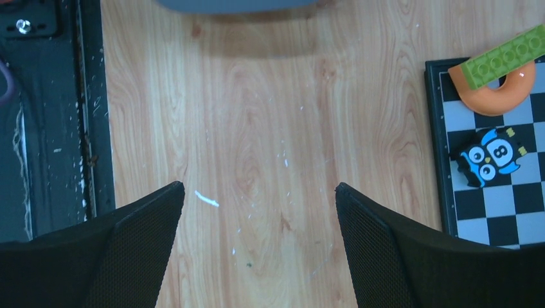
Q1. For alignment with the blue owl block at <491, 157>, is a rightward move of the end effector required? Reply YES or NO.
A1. YES

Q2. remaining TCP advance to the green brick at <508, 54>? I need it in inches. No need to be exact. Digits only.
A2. 8

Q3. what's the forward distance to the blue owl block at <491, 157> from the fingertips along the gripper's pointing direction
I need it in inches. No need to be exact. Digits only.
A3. 5

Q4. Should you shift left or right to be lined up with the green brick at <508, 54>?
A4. right

